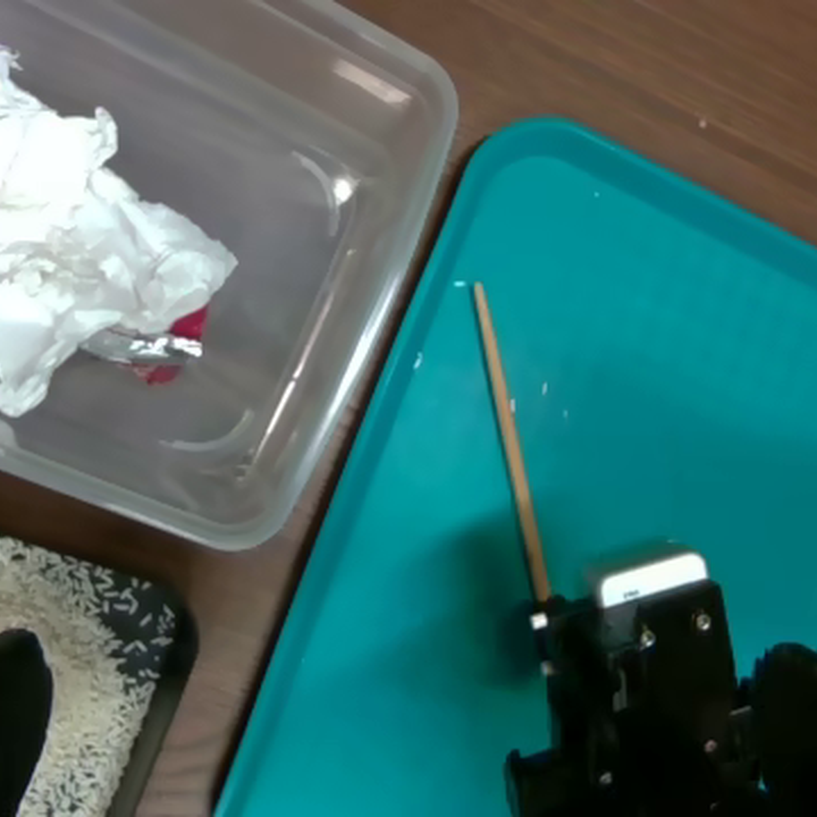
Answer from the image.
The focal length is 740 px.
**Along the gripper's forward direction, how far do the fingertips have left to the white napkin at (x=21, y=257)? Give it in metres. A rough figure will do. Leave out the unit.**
0.20

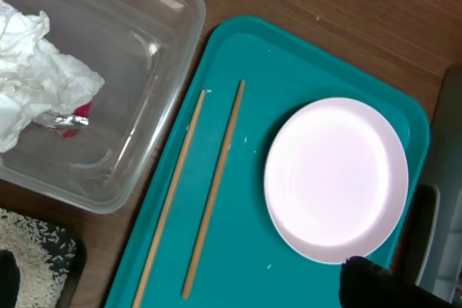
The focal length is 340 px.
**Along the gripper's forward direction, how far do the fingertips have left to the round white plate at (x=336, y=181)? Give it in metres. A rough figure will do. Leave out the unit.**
0.27

